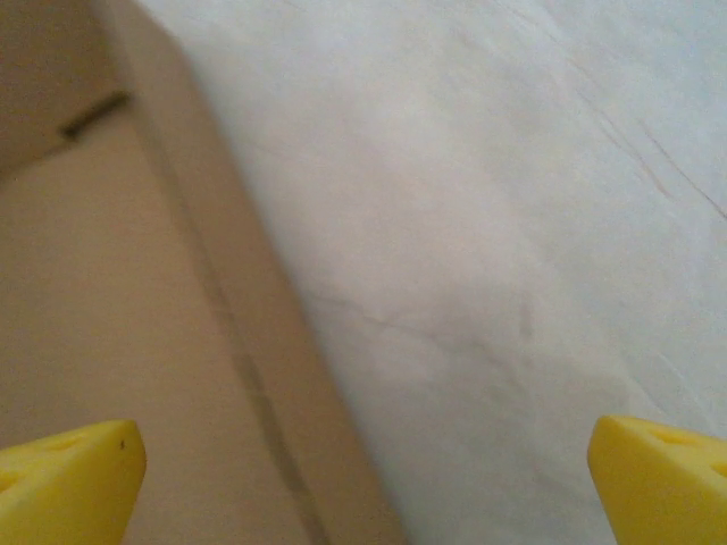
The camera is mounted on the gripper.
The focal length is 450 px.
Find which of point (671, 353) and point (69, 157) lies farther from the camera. Point (69, 157).
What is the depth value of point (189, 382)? 153 mm.
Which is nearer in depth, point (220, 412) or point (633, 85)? Point (633, 85).
